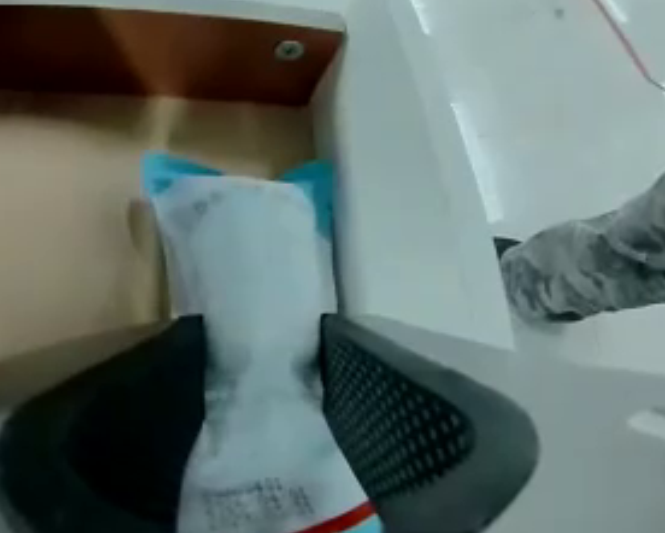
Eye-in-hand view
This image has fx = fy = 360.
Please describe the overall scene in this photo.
A gripper with dark jaws holds a mostly white packet with blue corners and a red stripe over an open container with a tan interior. To the right, part of a person's leg in grey patterned trousers is visible against a pale, glossy floor.
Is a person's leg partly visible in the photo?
Yes, it is.
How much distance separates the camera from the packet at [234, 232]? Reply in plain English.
About 113 mm.
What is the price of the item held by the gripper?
The photo does not show its price.
